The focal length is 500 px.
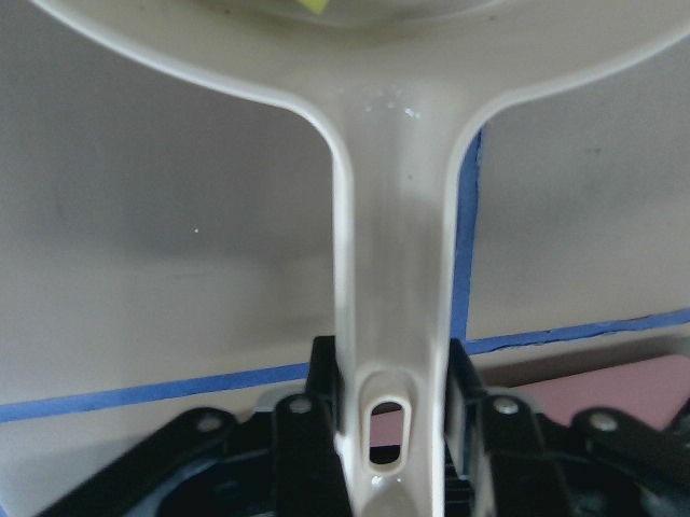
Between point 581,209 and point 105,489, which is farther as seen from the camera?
point 581,209

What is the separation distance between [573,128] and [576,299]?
83 millimetres

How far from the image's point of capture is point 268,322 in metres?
0.215

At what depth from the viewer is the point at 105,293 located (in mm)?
197

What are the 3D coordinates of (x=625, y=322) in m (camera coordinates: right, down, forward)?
(0.139, 0.031, 0.250)

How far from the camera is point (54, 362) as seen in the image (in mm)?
205

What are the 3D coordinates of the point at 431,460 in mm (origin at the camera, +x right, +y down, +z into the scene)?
(25, 60, 150)

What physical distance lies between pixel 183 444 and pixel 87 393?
0.475 ft

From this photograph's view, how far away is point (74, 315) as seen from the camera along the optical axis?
0.652 ft

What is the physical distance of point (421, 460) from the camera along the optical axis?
0.155 m

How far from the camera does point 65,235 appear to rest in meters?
0.185

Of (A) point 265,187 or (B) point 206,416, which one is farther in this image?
(A) point 265,187

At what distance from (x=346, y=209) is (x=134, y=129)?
8.8cm

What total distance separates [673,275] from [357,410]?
18.7cm

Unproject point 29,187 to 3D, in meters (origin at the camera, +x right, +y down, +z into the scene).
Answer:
(-0.112, -0.026, 0.176)

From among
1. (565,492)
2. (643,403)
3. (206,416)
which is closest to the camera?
(565,492)

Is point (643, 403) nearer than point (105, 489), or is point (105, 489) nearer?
point (105, 489)

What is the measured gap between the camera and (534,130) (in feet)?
0.658

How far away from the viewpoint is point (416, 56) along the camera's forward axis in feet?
0.483

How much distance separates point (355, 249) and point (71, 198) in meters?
0.109

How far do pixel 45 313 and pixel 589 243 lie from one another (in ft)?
0.761

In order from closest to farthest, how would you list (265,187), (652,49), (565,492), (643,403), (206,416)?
(565,492)
(206,416)
(652,49)
(265,187)
(643,403)

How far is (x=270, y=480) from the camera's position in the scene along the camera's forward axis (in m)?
0.101
